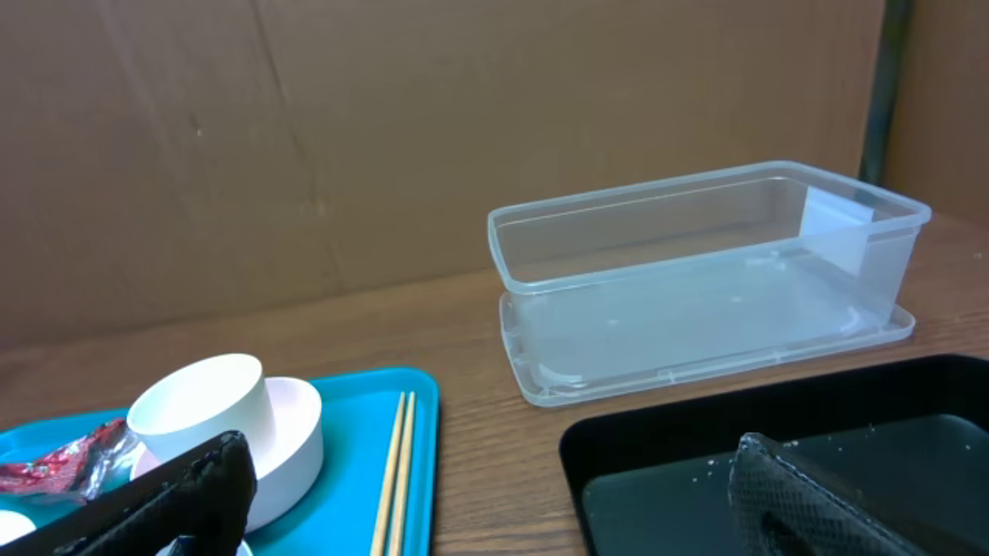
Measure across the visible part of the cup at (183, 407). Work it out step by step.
Real size ≈ 8.2 cm
Opposite edges: (130, 408), (270, 406)
Apparent size = sqrt((270 - 130)^2 + (408 - 406)^2) = 140 px
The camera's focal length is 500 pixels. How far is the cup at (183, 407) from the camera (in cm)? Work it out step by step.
Depth = focal length * real size / apparent size = 500 * 8.2 / 140 = 29.3 cm
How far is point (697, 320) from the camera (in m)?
0.385
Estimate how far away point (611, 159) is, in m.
0.602
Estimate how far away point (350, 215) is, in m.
0.608
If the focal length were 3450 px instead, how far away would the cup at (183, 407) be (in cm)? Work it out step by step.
Depth = focal length * real size / apparent size = 3450 * 8.2 / 140 = 202.1 cm
